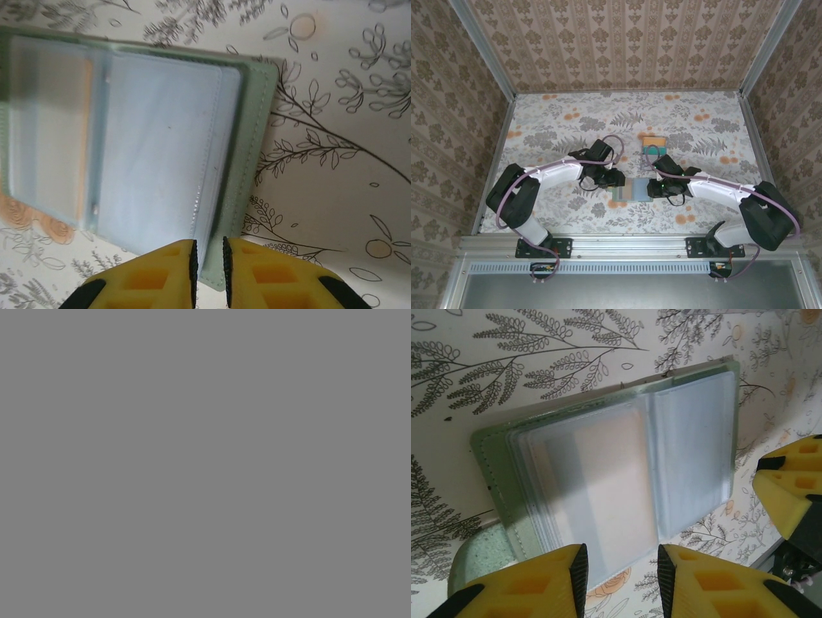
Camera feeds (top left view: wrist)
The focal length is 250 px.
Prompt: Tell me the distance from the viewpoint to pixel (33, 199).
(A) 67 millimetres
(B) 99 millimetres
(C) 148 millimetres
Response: (C)

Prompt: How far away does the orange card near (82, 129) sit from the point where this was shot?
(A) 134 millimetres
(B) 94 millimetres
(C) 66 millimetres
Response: (A)

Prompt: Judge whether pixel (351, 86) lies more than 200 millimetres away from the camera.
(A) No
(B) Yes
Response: (A)

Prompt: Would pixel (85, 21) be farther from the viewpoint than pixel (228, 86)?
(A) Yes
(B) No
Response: (A)

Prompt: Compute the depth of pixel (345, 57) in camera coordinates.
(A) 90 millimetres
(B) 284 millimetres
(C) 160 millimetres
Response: (A)

